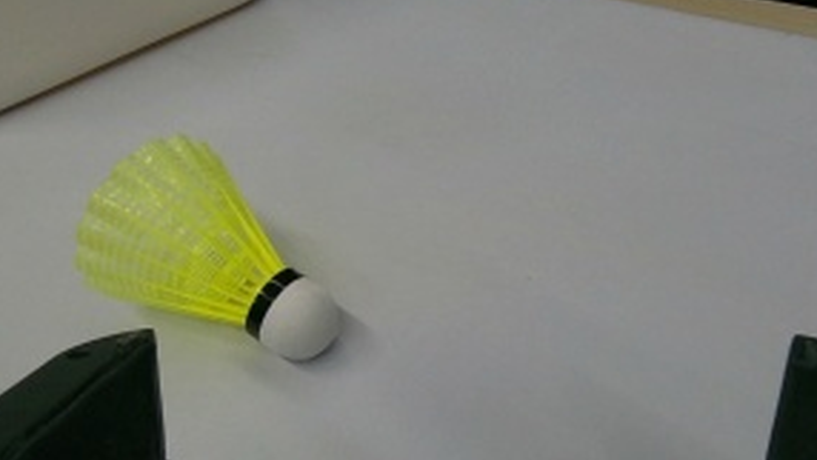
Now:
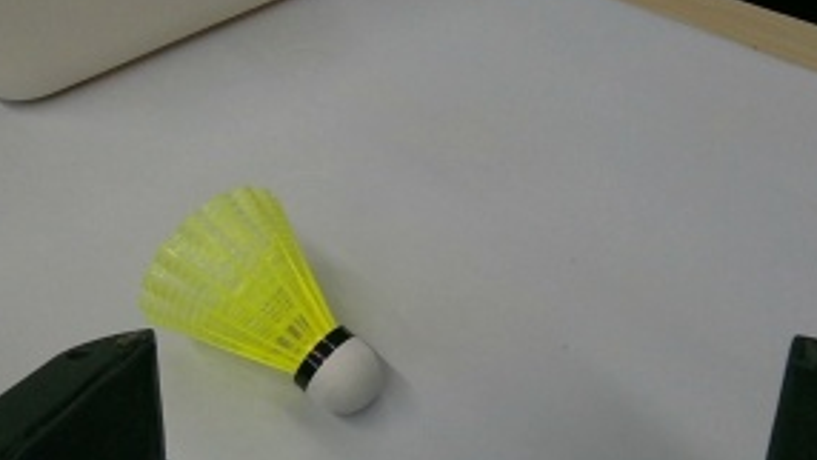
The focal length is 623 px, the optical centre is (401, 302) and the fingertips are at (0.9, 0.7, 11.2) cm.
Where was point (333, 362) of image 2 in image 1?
[283, 302]
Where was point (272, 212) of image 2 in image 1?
[211, 162]
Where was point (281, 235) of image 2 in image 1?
[222, 183]
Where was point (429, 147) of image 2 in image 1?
[378, 122]
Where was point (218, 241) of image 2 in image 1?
[154, 185]
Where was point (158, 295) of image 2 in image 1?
[95, 249]
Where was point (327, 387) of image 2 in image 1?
[278, 329]
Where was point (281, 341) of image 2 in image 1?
[229, 289]
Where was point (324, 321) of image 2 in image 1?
[272, 263]
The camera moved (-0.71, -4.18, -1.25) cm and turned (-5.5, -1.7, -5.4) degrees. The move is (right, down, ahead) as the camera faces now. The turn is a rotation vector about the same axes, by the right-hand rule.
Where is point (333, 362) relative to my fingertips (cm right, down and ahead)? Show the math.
Same point in image 1: (283, 302)
Lens distortion: small
Without the rotation = (283, 302) rotated by (5.5, 1.7, 5.4) degrees = (305, 232)
Parallax in y = 232 - 362 = -130 px
Pixels from centre = 232 - 302 = -70 px
Depth = (focal length * move down - pixels from centre * move ahead) / parallax = (623 * (-4.18) - (-70) * (-1.25)) / (-130) = (-2604.14 - 87.5) / (-130) = -2691.64 / (-130) = 20.7 cm
Right of the camera = (x - centre x) * depth / focal length = (333 - 401) * 20.7 / 623 = -2.3 cm
Down from the camera = (y - centre y) * depth / focal length = (362 - 302) * 20.7 / 623 = 2.0 cm
From the fingertips = (right, down, depth) - fingertips = (-2.3, 2.0, 20.7) - (0.9, 0.7, 11.2) = (-3.2, 1.3, 9.5) cm
Between the fingers? no
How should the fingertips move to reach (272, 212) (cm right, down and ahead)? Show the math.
Same point in image 1: (211, 162)
Lens distortion: small
Without the rotation = (211, 162) rotated by (5.5, 1.7, 5.4) degrees = (243, 82)
Parallax in y = 82 - 212 = -130 px
Pixels from centre = 82 - 302 = -220 px
Depth = (focal length * move down - pixels from centre * move ahead) / parallax = (623 * (-4.18) - (-220) * (-1.25)) / (-130) = (-2604.14 - 275) / (-130) = -2879.14 / (-130) = 22.1 cm
Right of the camera = (x - centre x) * depth / focal length = (272 - 401) * 22.1 / 623 = -4.6 cm
Down from the camera = (y - centre y) * depth / focal length = (212 - 302) * 22.1 / 623 = -3.2 cm
From the fingertips = (right, down, depth) - fingertips = (-4.6, -3.2, 22.1) - (0.9, 0.7, 11.2) = (-5.5, -3.9, 10.9) cm
Between the fingers? no
